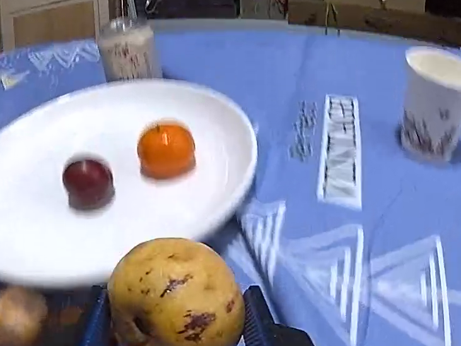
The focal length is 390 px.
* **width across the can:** 59 mm
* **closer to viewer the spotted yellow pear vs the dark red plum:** The spotted yellow pear
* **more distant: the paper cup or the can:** The can
